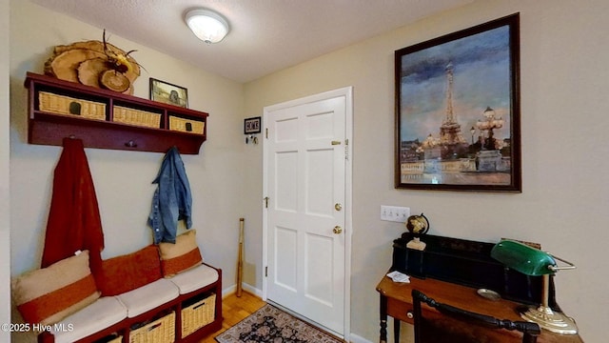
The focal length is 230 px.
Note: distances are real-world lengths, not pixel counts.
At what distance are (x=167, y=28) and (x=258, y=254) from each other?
228cm

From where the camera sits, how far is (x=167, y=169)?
2.08 meters

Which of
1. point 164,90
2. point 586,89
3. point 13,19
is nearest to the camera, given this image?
point 586,89

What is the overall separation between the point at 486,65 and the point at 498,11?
325mm

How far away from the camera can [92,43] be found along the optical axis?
1.65 metres

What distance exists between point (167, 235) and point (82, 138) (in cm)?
98

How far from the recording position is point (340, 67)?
2.01 m

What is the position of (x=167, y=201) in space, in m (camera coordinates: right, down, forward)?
(-1.23, 0.27, 2.05)

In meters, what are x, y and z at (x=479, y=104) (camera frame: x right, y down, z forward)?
(1.08, -0.41, 1.40)

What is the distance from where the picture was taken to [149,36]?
1.85 meters

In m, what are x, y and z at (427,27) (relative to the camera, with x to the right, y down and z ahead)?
(0.87, -1.02, 1.61)

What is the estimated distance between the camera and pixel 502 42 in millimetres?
1345

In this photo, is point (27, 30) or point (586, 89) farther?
point (27, 30)

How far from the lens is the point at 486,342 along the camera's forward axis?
93 centimetres

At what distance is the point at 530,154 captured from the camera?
130 centimetres

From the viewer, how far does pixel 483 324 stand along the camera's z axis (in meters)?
0.85

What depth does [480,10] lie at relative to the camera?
1.43m

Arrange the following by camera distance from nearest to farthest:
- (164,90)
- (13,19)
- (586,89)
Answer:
(586,89) → (13,19) → (164,90)

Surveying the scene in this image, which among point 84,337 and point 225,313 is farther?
point 225,313

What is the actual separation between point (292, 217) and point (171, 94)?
1668mm

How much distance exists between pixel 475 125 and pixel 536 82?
1.15 feet

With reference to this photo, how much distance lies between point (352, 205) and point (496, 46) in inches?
54.9

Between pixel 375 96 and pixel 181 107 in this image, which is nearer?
pixel 375 96
